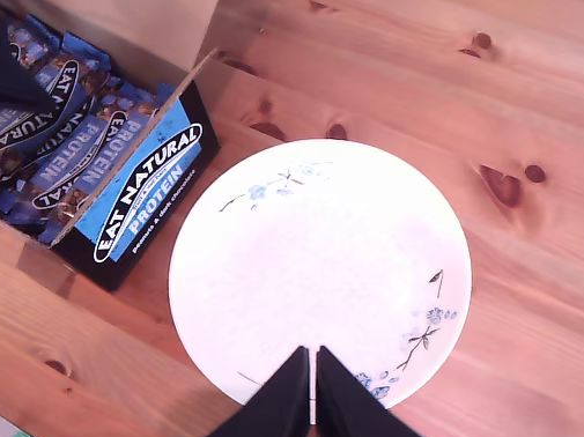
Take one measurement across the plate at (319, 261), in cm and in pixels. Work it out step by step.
Actual span ≈ 19.4 cm
Opposite edges: (169, 268), (472, 276)
Apparent span = √((472 − 169)² + (276 − 268)²) = 303 px
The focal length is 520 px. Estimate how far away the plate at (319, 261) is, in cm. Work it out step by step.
Distance = focal length × actual span ÷ apparent span = 520 × 19.4 ÷ 303 = 33.3 cm
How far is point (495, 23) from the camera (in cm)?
44.4
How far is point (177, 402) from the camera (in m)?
0.35
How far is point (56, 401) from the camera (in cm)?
35.2
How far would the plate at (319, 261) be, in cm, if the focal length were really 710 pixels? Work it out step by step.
Distance = focal length × actual span ÷ apparent span = 710 × 19.4 ÷ 303 = 45.5 cm
